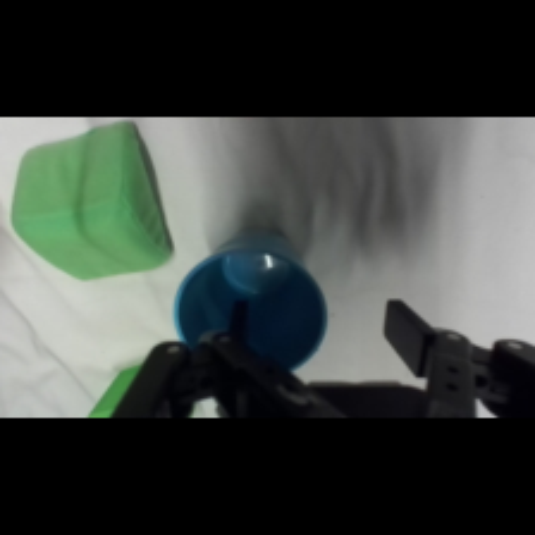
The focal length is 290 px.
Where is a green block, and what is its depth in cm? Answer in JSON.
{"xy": [87, 204], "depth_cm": 16.8}
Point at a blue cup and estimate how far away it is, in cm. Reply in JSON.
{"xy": [244, 275], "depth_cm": 20.7}
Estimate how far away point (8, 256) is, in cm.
23.0
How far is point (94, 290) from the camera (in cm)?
23.8
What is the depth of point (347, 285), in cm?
22.4
